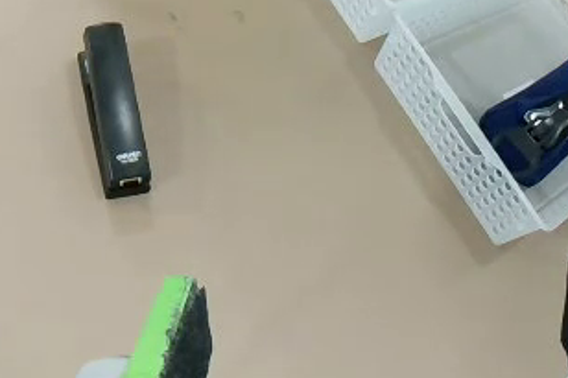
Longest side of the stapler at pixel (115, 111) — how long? Approximately 121 mm
